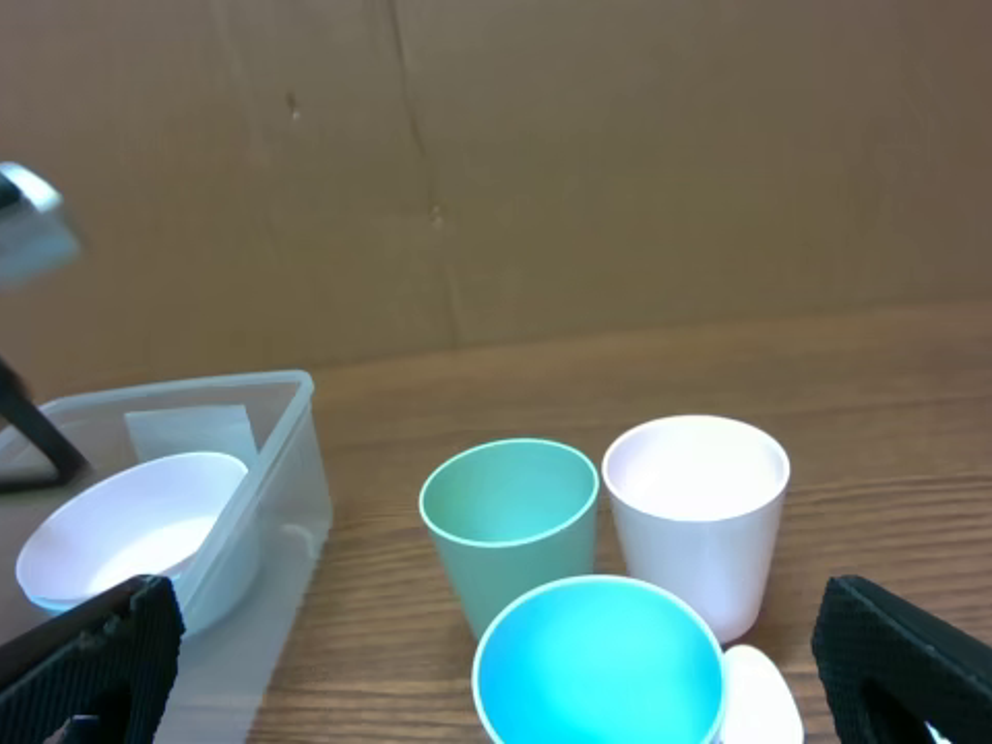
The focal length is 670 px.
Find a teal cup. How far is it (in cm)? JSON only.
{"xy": [509, 494], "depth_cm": 33.1}
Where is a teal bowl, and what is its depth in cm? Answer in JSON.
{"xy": [598, 670], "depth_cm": 24.2}
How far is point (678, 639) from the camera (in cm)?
22.1
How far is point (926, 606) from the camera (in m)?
0.30
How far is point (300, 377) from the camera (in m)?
0.39
